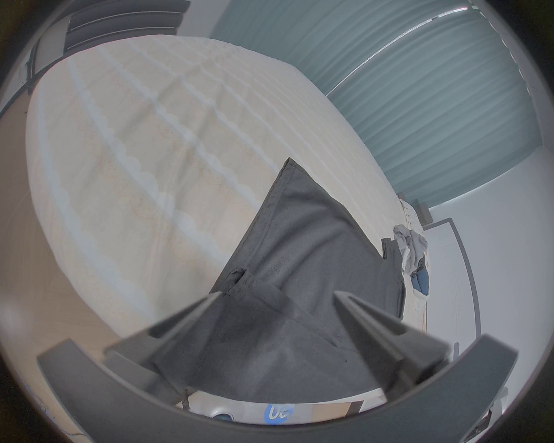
What's the distance from my viewpoint to the spot at [318, 205]? Measure in centimeters.
23.1 cm
How far away from the viewer does the spot at [302, 231] sit? Measure in centimeters.
19.2 cm
Tell me: the spot at [326, 277] or the spot at [339, 207], which is nearer the camera?
the spot at [326, 277]
If I'm looking through this camera, how far away is the spot at [247, 279]? Measure in centimeters.
13.3 cm
The spot at [302, 231] is how far from the spot at [153, 120]? Measure in centimeters.
23.5 cm
Quick one: depth of the spot at [349, 264]? Measure in centimeters.
23.9 cm
